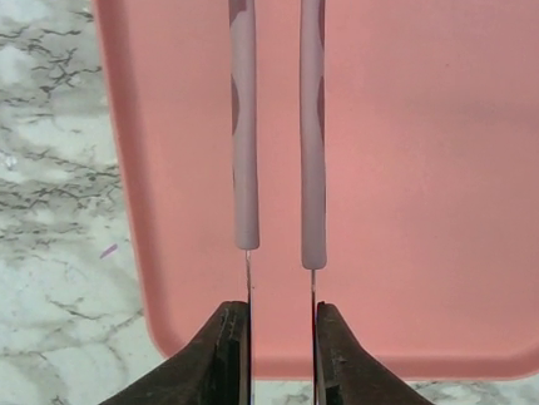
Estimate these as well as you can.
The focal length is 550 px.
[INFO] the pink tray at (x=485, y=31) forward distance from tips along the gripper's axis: 13 centimeters
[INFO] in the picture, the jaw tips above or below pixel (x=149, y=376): Above
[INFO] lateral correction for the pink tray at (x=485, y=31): Right
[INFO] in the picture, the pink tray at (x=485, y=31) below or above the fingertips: Above
